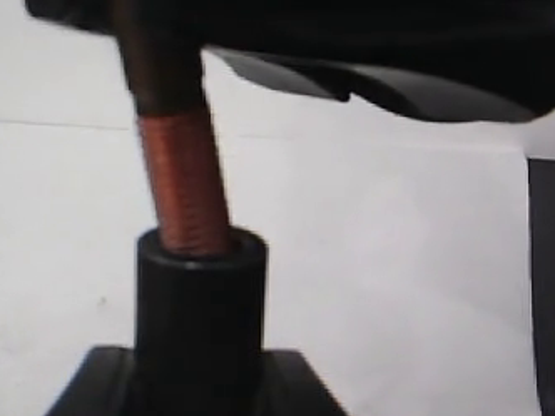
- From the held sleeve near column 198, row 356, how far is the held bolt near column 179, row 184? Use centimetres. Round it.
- Estimated: 2 cm.
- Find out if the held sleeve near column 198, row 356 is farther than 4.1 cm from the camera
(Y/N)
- Y
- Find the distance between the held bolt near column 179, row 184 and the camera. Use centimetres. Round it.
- Depth: 10 cm.
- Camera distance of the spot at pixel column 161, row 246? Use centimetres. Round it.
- Roughly 10 cm.
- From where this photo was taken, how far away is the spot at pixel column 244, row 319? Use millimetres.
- Maybe 104 mm.
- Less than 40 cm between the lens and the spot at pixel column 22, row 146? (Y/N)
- N
